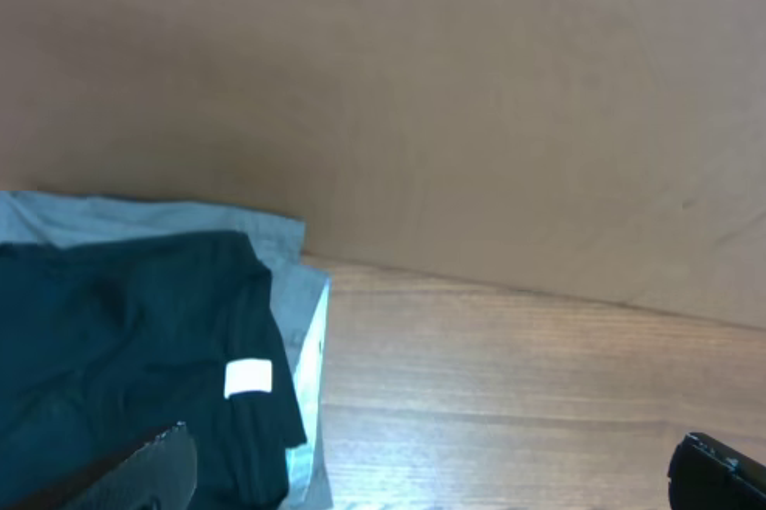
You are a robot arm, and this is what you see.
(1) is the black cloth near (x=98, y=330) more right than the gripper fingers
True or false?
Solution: False
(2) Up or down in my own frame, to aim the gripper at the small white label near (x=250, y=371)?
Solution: down
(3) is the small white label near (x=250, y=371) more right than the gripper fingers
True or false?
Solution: False
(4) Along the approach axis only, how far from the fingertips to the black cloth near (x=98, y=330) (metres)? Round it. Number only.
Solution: 0.23
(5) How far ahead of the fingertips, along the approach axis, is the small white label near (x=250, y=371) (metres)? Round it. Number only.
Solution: 0.24
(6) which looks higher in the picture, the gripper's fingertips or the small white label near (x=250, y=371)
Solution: The small white label near (x=250, y=371)
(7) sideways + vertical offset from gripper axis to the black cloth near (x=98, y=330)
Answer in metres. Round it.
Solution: left: 0.24; down: 0.12
